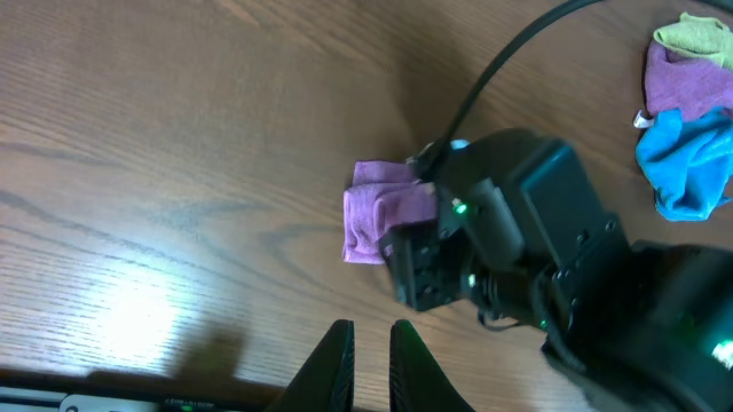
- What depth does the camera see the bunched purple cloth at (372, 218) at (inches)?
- The bunched purple cloth at (372, 218) sits about 16.3 inches away.
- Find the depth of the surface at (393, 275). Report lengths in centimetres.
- Maybe 30.5 centimetres.
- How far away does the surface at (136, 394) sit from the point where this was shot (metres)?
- The camera is 0.355 metres from the surface at (136, 394).
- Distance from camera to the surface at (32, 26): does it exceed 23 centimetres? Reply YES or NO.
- YES
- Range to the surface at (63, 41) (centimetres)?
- 33.8 centimetres from the camera.
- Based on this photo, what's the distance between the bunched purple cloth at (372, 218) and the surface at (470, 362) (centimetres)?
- Roughly 23.7 centimetres in a straight line.
